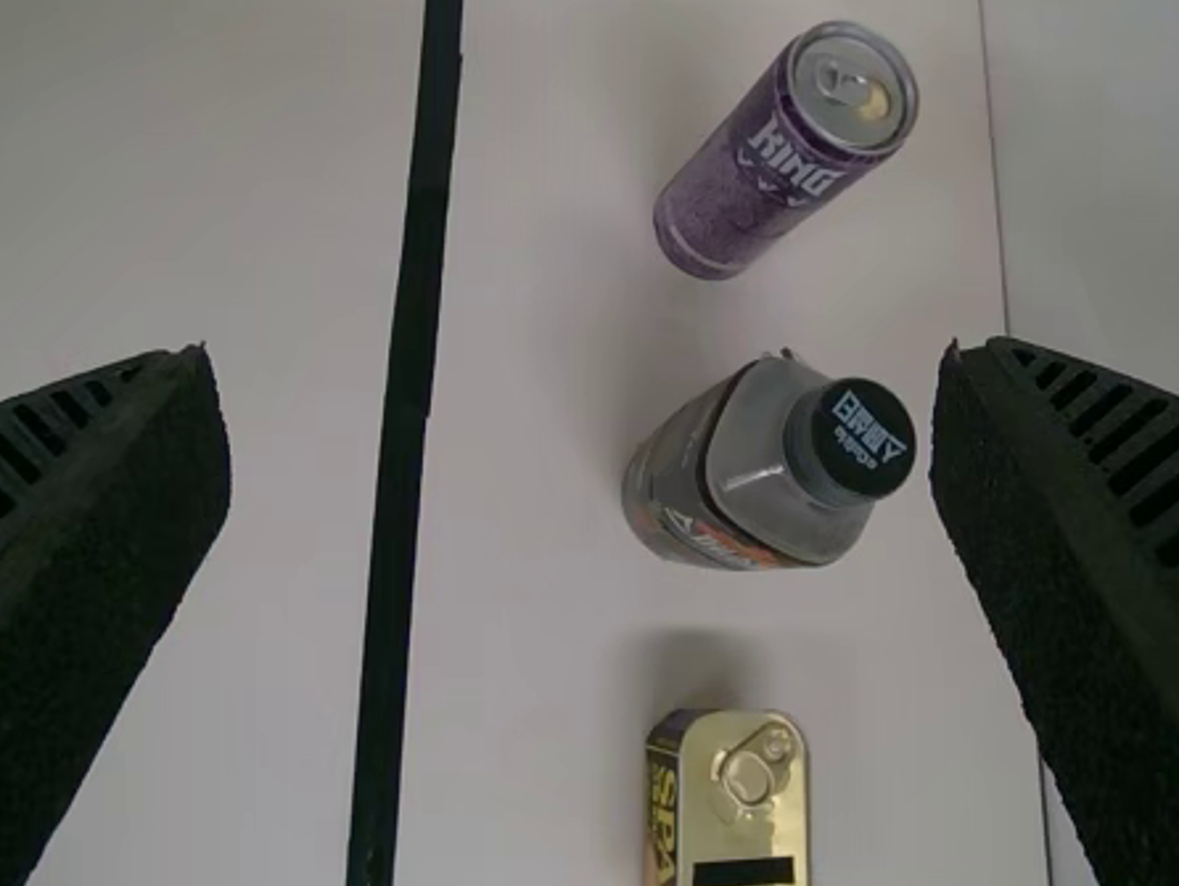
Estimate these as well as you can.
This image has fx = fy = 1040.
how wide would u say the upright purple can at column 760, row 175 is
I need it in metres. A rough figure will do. About 0.05 m.
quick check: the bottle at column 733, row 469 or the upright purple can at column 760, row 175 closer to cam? The bottle.
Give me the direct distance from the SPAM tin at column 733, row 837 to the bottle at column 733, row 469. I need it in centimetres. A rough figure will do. About 15 cm.
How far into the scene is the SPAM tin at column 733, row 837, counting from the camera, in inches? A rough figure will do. About 16 in.
